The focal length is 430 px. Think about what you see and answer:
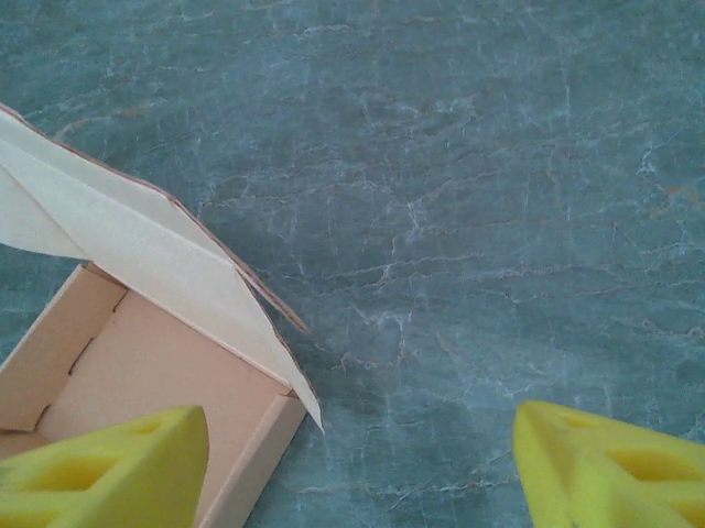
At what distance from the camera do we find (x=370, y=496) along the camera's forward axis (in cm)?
21.9

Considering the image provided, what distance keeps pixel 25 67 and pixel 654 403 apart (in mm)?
540

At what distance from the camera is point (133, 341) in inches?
10.62

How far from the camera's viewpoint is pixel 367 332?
249 mm

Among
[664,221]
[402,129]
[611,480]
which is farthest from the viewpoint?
[402,129]

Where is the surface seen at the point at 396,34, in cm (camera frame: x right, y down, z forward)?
(3.0, -17.4, 32.9)

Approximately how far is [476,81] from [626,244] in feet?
0.483

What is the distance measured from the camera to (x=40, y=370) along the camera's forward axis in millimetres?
248

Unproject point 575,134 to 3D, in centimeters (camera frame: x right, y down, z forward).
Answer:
(14.0, -8.1, 27.4)

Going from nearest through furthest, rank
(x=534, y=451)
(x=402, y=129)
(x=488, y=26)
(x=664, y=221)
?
1. (x=534, y=451)
2. (x=664, y=221)
3. (x=402, y=129)
4. (x=488, y=26)

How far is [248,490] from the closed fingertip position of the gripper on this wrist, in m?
0.149

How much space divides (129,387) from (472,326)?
207 mm

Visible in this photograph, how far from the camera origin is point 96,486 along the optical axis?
0.201 feet

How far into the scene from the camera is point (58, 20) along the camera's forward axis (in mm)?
404

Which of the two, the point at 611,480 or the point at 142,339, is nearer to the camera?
the point at 611,480

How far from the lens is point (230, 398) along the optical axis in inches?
9.71

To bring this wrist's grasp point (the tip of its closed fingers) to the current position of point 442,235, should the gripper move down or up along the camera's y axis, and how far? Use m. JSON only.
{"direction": "up", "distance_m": 0.050}

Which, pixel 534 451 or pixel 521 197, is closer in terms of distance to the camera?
pixel 534 451

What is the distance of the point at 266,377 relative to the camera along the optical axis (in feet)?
0.813

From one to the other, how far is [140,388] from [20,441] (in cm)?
7.0

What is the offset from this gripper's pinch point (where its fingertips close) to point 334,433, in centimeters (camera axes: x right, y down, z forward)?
(-1.3, 5.9, 13.9)

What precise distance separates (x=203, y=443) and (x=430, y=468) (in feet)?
0.523

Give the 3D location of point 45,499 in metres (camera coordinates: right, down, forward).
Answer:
(-0.043, 0.033, 0.059)

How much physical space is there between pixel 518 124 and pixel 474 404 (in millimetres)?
181

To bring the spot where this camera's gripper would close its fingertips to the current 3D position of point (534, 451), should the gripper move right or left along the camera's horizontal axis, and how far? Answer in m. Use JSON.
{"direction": "right", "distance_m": 0.035}

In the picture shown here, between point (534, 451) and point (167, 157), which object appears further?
point (167, 157)

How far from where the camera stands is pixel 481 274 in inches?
9.89
